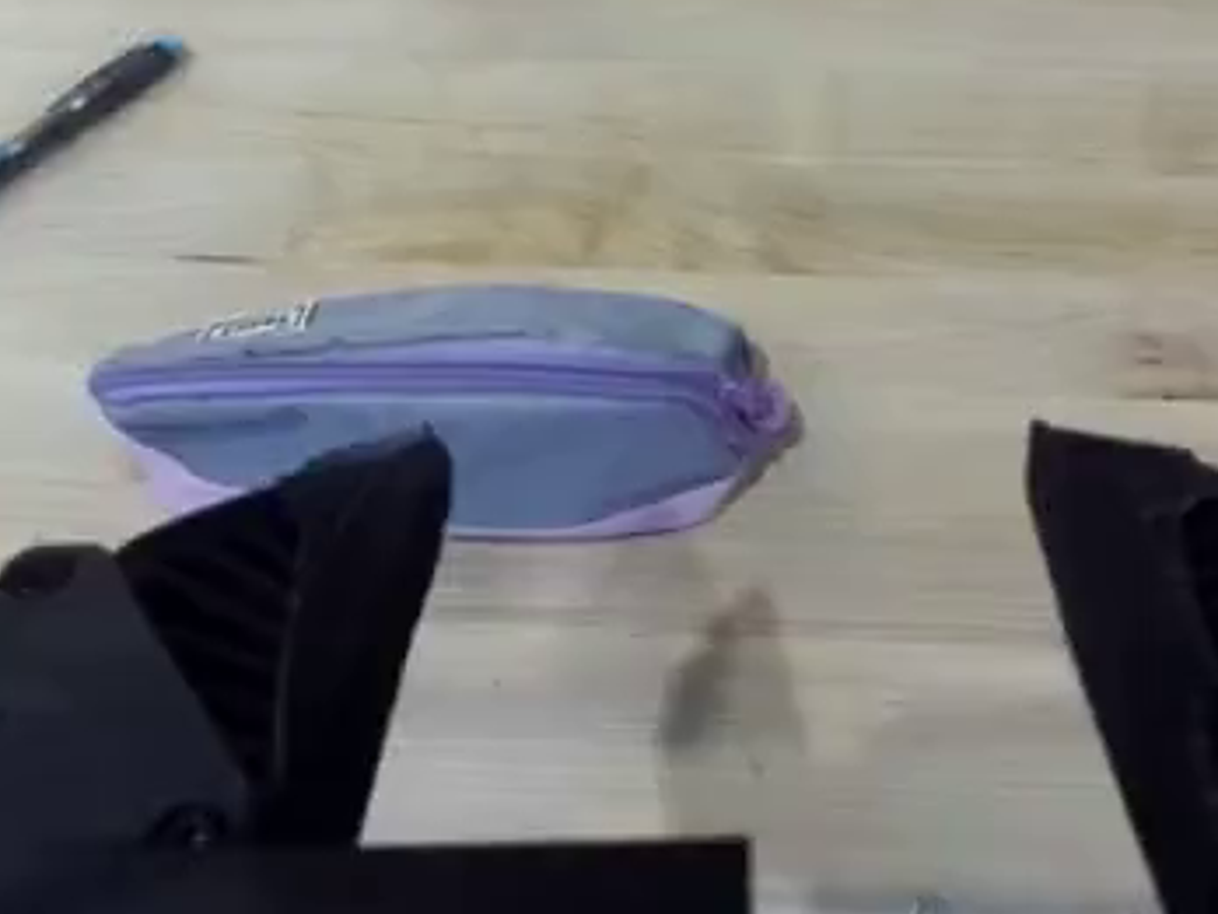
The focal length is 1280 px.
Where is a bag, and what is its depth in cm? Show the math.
Location: (442, 407)
Edges: (103, 413), (799, 413)
Apparent span = 799 - 103 = 696 px
True span ~ 22.8 cm
Depth = focal length * true span / apparent span = 1280 * 22.8 / 696 = 41.9 cm
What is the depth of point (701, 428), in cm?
40.4
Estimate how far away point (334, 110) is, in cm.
52.2
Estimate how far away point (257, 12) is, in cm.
53.8
